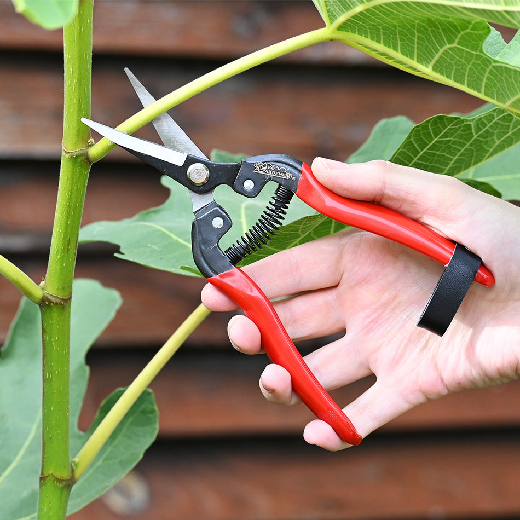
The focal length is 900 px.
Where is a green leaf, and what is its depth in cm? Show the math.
Pixel: (174, 227)
Endpoints: (81, 240), (301, 201)
Size in pixels = √((301 - 81)² + (240 - 201)²) = 223 px
Actual size ≈ 11.3 cm
Distance = focal length × actual size / size in pixels = 900 × 11.3 / 223 = 45.6 cm
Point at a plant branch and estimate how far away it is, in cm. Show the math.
Pixel: (208, 83)
Endpoints: (88, 150), (328, 27)
Size in pixels = √((328 - 88)² + (150 - 27)²) = 270 px
Actual size ≈ 10.5 cm
Distance = focal length × actual size / size in pixels = 900 × 10.5 / 270 = 35.0 cm
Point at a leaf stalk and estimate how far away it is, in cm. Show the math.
Pixel: (134, 392)
Endpoints: (74, 476), (202, 305)
Size in pixels = √((202 - 74)² + (476 - 305)²) = 214 px
Actual size ≈ 9.9 cm
Distance = focal length × actual size / size in pixels = 900 × 9.9 / 214 = 41.6 cm
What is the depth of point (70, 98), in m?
0.342
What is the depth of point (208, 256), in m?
0.401
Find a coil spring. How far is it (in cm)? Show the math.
Pixel: (262, 226)
Endpoints: (232, 263), (291, 191)
Size in pixels = √((291 - 232)² + (263 - 191)²) = 93 px
Actual size ≈ 4.2 cm
Distance = focal length × actual size / size in pixels = 900 × 4.2 / 93 = 40.6 cm
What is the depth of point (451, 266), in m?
0.381
